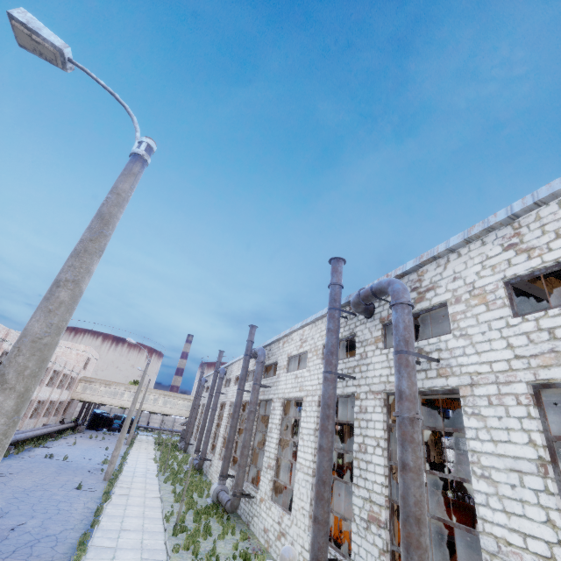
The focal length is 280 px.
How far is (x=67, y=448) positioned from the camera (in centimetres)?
3031

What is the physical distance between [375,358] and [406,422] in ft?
12.0

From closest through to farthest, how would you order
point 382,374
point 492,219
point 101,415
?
point 492,219
point 382,374
point 101,415

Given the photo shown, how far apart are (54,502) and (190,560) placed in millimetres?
9190

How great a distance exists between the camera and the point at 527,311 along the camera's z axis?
481 inches

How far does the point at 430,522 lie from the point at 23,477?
2945 centimetres

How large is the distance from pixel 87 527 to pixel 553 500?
17494 millimetres

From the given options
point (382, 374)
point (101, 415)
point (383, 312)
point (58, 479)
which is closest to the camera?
point (382, 374)

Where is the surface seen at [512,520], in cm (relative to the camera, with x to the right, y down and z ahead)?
(465, 481, 562)

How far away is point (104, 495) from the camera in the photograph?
54.7ft

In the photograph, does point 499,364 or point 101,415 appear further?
point 101,415

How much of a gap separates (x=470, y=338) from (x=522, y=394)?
1720 millimetres

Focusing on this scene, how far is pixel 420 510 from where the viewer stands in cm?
633

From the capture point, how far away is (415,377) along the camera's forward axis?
7711 millimetres

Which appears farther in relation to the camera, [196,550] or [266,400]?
[266,400]

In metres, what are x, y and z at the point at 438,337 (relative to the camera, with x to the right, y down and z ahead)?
(4.78, 1.73, 8.47)

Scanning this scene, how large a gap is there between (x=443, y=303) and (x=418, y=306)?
0.87m

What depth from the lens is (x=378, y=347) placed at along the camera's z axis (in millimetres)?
10789

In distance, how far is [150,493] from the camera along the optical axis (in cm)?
1922

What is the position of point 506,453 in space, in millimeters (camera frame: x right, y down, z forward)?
(4869, 3734, 6051)

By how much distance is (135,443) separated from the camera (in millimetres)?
42125

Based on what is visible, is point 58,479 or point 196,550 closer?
point 196,550

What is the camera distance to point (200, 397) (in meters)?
42.0
